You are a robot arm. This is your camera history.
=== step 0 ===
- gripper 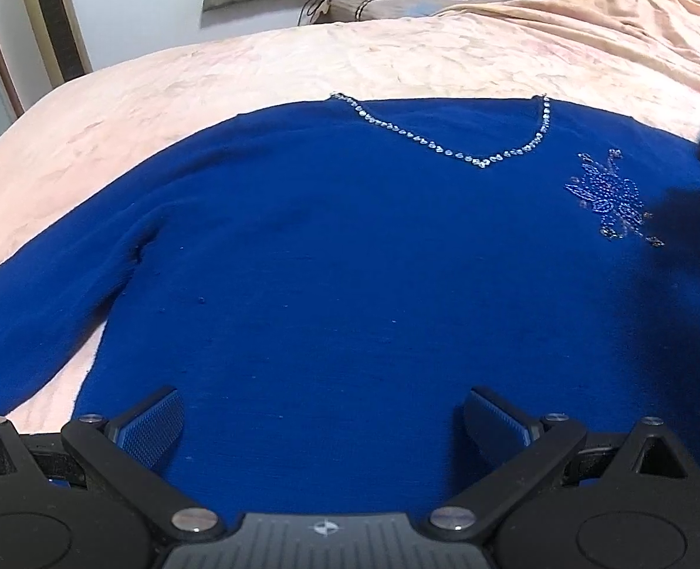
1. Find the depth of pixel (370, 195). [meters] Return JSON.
{"value_m": 0.250}
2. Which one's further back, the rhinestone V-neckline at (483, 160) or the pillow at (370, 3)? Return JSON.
{"value": "pillow"}
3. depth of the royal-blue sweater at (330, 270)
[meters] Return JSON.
{"value_m": 0.206}
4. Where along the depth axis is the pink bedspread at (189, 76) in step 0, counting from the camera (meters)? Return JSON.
{"value_m": 0.481}
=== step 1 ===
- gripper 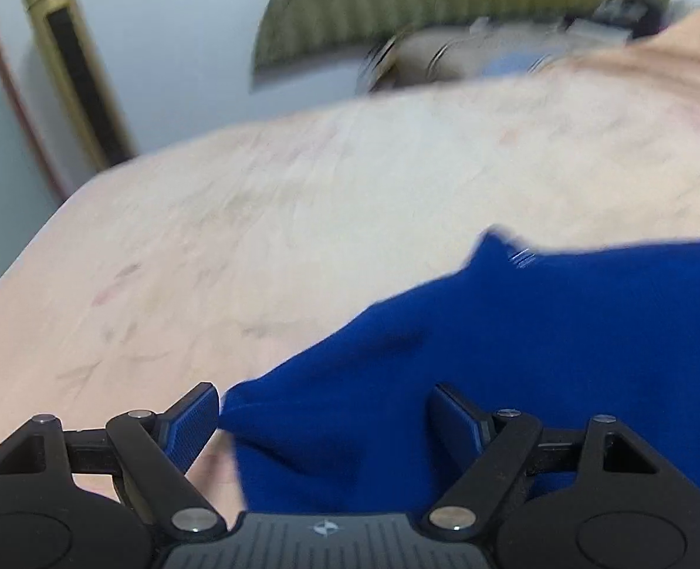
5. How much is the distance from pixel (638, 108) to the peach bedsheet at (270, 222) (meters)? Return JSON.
{"value_m": 0.424}
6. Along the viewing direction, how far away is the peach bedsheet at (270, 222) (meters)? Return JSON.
{"value_m": 0.332}
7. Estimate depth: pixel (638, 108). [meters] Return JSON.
{"value_m": 0.390}
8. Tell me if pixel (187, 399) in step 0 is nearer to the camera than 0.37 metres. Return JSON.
{"value": true}
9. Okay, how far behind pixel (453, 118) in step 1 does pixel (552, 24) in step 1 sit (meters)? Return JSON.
{"value_m": 0.611}
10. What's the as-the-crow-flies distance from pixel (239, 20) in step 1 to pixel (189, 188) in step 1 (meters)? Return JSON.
{"value_m": 0.910}
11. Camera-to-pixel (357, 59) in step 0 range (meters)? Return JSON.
{"value_m": 0.463}
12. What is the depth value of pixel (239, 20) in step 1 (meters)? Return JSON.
{"value_m": 1.054}
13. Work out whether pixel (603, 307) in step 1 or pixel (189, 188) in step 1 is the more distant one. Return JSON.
{"value": "pixel (189, 188) in step 1"}
